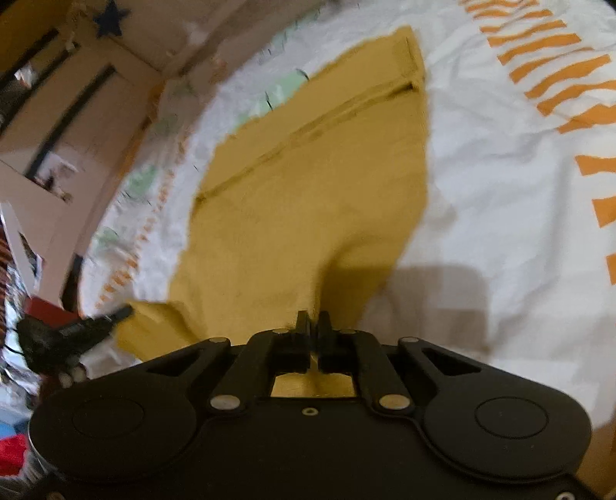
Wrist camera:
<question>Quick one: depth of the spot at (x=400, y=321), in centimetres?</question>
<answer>14.4 cm.</answer>
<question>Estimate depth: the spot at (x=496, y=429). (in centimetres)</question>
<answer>4.1 cm.</answer>
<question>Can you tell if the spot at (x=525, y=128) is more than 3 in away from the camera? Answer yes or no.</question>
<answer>Yes.</answer>
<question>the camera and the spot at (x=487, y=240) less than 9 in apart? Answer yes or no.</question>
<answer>Yes.</answer>
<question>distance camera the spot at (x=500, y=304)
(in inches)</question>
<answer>4.4 in.</answer>
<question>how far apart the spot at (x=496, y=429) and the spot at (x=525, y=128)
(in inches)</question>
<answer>6.9 in.</answer>
